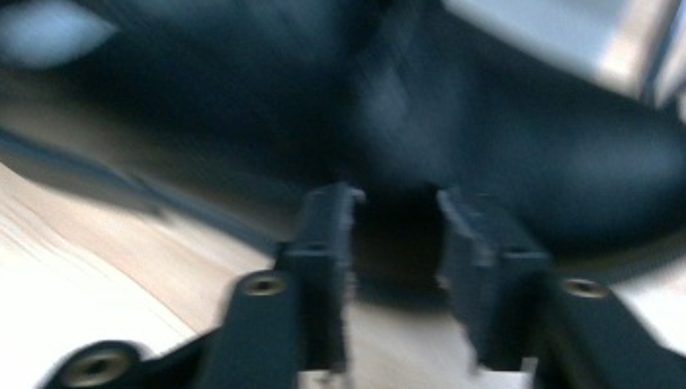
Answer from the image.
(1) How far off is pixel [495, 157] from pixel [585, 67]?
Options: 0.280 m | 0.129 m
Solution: 0.129 m
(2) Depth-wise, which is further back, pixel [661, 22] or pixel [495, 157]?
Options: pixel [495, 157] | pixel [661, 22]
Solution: pixel [661, 22]
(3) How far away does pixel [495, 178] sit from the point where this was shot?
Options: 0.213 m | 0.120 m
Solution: 0.120 m
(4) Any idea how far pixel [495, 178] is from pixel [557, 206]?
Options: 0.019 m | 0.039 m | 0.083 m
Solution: 0.019 m
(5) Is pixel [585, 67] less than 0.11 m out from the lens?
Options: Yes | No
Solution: No
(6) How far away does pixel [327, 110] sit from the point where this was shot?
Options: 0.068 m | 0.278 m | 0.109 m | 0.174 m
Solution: 0.109 m
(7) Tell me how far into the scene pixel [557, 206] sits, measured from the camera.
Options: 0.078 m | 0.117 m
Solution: 0.117 m
